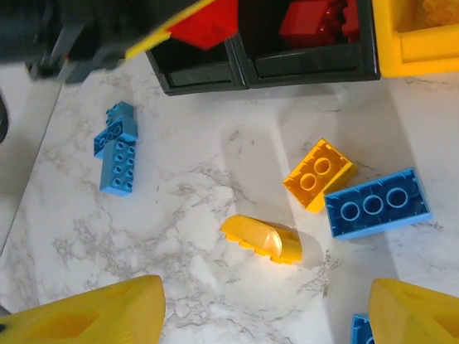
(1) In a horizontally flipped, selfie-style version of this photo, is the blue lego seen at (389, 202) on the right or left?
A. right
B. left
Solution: B.
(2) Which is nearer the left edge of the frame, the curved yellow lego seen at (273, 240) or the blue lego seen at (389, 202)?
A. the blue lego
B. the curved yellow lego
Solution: B.
